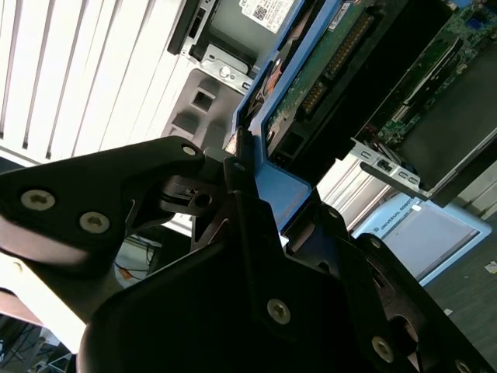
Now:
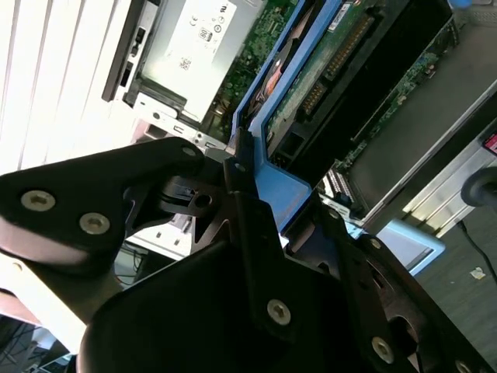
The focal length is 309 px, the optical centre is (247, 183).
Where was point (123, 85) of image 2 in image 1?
[192, 35]
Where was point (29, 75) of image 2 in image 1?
[67, 43]
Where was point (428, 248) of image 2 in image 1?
[474, 230]
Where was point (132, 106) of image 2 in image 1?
[200, 60]
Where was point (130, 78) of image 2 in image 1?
[201, 28]
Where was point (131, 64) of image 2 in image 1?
[203, 11]
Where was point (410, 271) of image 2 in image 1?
[453, 255]
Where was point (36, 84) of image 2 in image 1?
[73, 53]
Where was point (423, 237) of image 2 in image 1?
[470, 218]
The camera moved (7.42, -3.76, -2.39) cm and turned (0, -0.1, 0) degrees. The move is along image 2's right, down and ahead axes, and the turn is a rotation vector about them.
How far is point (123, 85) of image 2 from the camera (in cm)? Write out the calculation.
Same point in image 1: (192, 35)
Lens distortion: small
With the camera's turn undone = (192, 35) rotated by (0, 0.1, 0) degrees = (193, 35)
Shift in x = 193 − 123 = 70 px
Pixels from centre = 193 − 247 = -54 px
Depth = (focal length × move right − pixels from centre × move ahead) / shift = (309 × 7.42 − (-54) × (-2.39)) / 70 = (2292.78 − 129.06) / 70 = 2163.72 / 70 = 30.9 cm
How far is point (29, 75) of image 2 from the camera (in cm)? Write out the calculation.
Same point in image 1: (67, 43)
Lens distortion: small
With the camera's turn undone = (67, 43) rotated by (0, 0.1, 0) degrees = (68, 43)
Shift in x = 68 − 29 = 39 px
Pixels from centre = 68 − 247 = -179 px
Depth = (focal length × move right − pixels from centre × move ahead) / shift = (309 × 7.42 − (-179) × (-2.39)) / 39 = (2292.78 − 427.81) / 39 = 1864.97 / 39 = 47.8 cm
